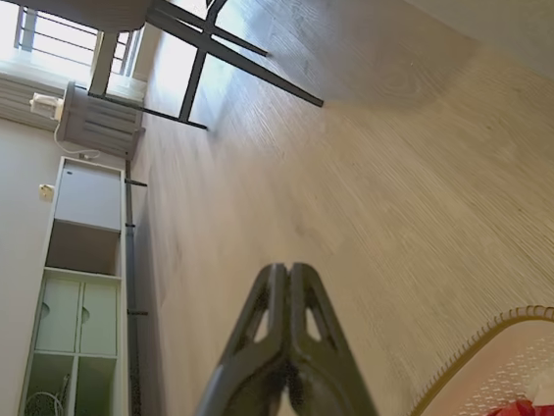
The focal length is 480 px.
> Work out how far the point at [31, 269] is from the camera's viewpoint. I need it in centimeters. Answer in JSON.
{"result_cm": 256.1}
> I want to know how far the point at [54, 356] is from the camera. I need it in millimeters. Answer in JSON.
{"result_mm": 1798}
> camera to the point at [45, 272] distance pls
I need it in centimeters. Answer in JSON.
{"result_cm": 207.9}
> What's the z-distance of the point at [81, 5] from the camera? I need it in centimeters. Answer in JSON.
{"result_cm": 88.7}
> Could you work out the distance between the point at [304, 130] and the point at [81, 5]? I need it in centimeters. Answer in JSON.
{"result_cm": 54.5}
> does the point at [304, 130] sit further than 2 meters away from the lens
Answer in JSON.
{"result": false}
